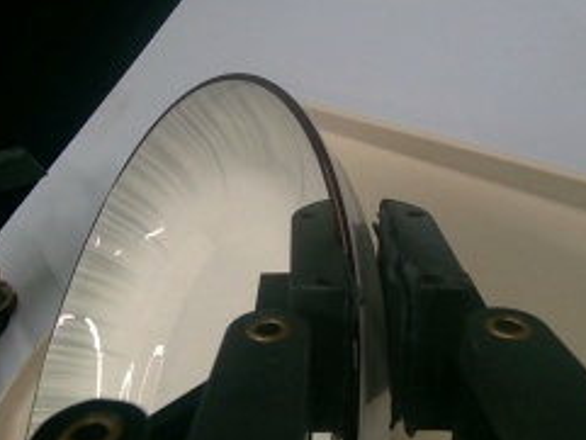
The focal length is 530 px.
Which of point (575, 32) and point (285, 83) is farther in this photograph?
point (285, 83)

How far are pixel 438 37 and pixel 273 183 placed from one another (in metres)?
0.149

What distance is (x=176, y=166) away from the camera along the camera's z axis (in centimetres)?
19.9

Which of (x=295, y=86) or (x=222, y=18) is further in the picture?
(x=222, y=18)

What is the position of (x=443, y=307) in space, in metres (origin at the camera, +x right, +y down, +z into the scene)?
(0.022, 0.012, 0.075)

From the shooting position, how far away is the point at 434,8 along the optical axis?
286 millimetres

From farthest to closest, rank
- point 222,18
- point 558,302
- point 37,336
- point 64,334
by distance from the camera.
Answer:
point 222,18 → point 37,336 → point 64,334 → point 558,302

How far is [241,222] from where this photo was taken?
192 millimetres

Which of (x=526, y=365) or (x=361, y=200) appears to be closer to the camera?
(x=526, y=365)

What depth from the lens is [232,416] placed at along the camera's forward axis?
0.181ft

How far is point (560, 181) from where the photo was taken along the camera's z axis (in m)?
0.183

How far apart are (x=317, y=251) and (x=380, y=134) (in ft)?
0.570

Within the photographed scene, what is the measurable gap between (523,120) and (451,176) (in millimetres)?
39

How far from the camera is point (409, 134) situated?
23.3 cm

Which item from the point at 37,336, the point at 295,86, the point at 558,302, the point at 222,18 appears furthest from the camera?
the point at 222,18

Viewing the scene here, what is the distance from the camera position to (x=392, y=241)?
0.091 metres

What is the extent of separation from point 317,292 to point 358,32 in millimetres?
273

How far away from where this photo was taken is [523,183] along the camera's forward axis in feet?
0.644

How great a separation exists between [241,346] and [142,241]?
15.4 centimetres

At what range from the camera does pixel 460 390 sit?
0.228ft

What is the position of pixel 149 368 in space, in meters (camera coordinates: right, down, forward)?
(-0.052, 0.054, 0.197)

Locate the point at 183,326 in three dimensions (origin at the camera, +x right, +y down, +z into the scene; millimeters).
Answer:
(-40, 39, 196)

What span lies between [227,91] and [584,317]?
0.138 meters
